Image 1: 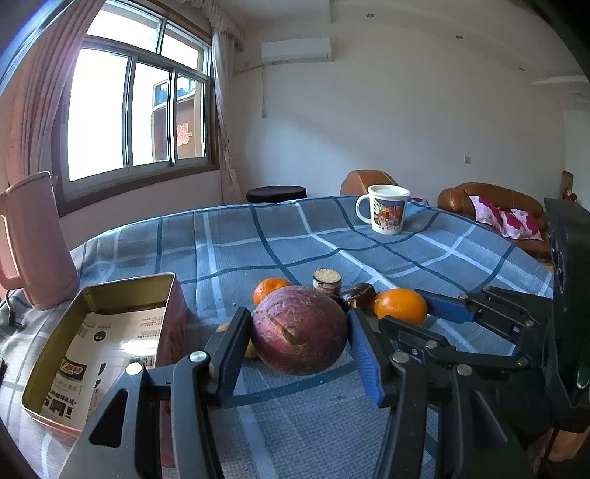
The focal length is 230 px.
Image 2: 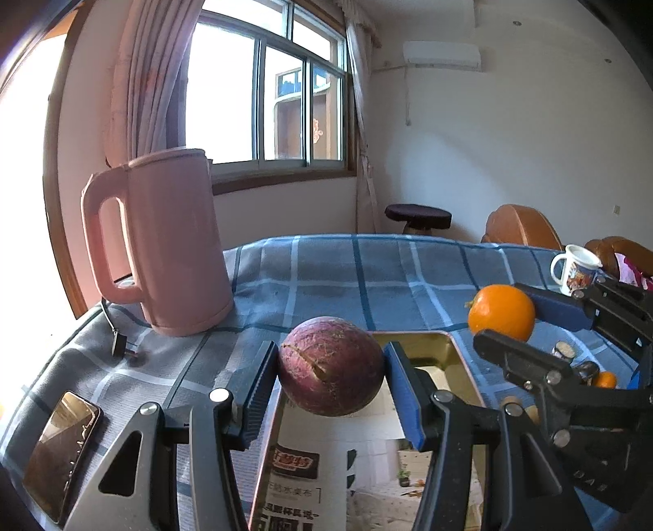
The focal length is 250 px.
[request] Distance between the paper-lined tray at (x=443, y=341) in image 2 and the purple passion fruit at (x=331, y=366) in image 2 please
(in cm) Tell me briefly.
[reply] Approximately 16.5 cm.
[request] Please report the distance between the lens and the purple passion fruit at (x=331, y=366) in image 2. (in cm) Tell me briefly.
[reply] 9.3 cm or so.
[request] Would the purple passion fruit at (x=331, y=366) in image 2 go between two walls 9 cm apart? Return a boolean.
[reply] true
